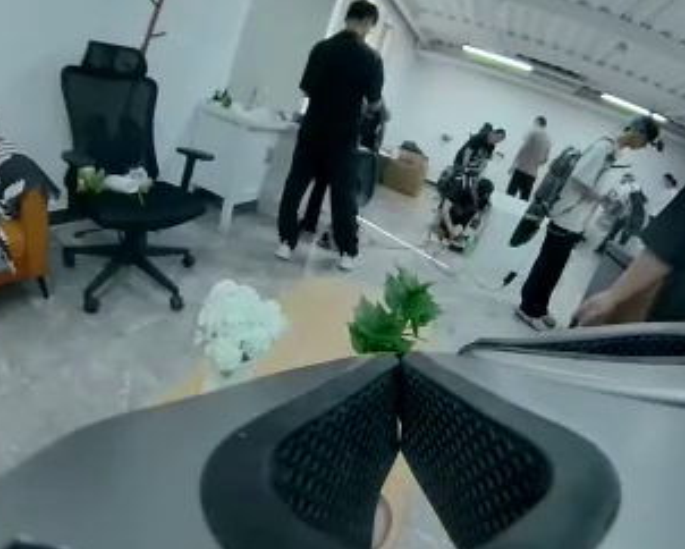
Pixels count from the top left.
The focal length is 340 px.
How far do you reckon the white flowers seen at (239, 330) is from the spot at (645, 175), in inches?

241.7 in

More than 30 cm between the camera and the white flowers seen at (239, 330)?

yes

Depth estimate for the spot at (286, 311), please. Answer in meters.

1.061 m

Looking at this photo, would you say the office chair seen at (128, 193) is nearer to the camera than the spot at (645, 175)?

yes

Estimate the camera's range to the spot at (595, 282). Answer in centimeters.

214.4 cm

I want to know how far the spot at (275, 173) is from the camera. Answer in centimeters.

272.9 cm

